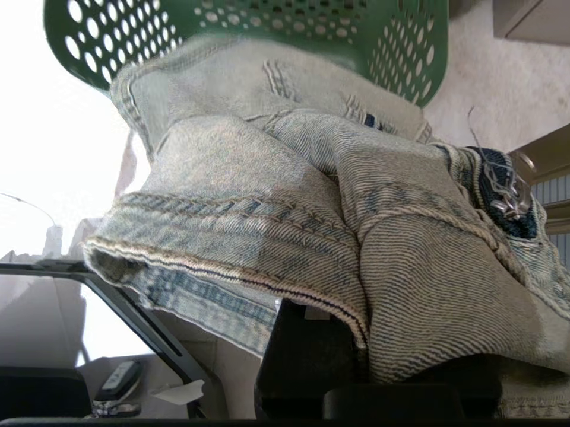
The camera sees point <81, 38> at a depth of 40.2 cm.
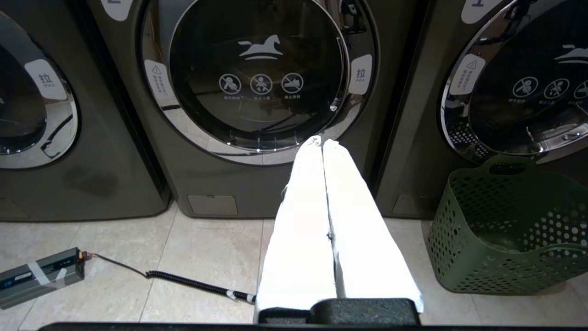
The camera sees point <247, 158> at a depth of 86.4 cm.
